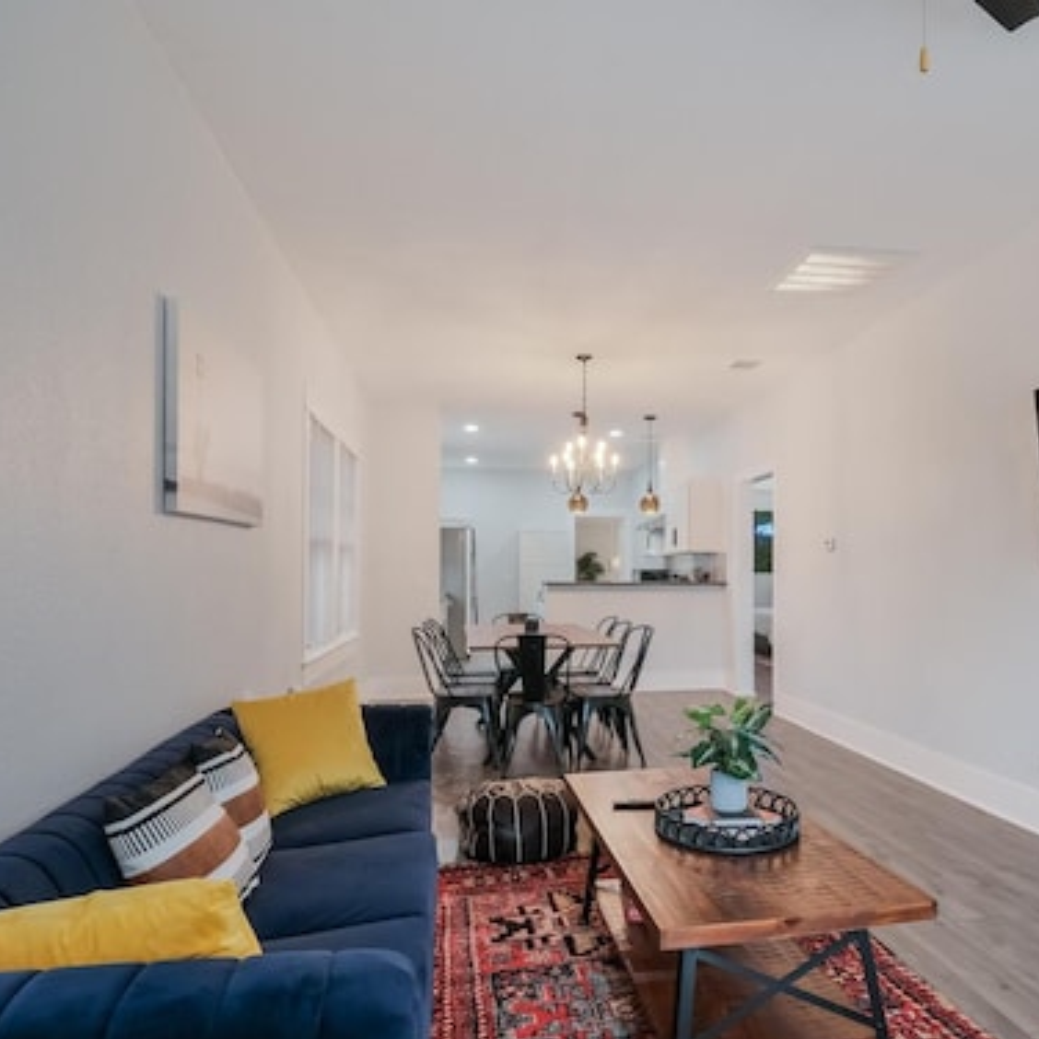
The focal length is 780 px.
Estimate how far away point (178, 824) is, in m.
1.681
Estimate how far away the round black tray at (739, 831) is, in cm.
207.0
